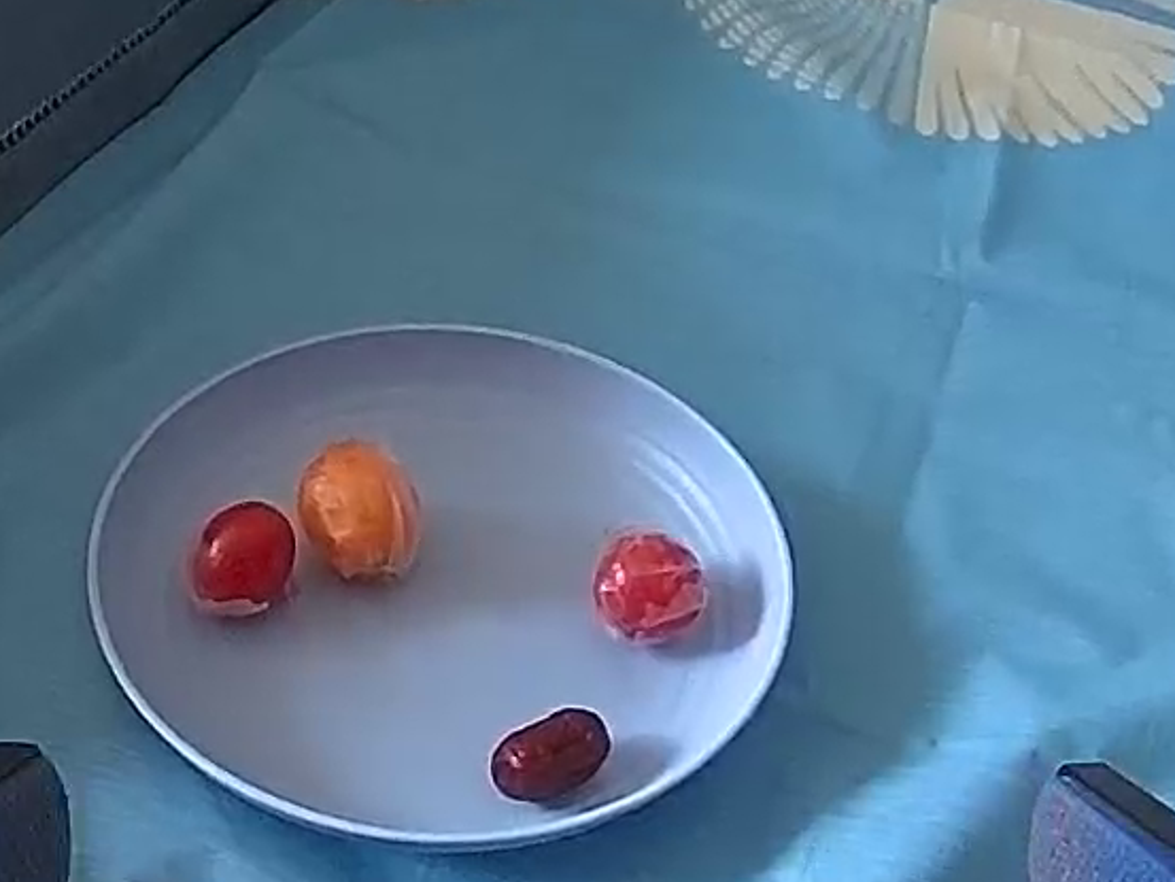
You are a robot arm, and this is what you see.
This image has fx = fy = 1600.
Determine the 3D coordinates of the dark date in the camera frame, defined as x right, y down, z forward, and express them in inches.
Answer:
(0.0, 3.6, 15.7)
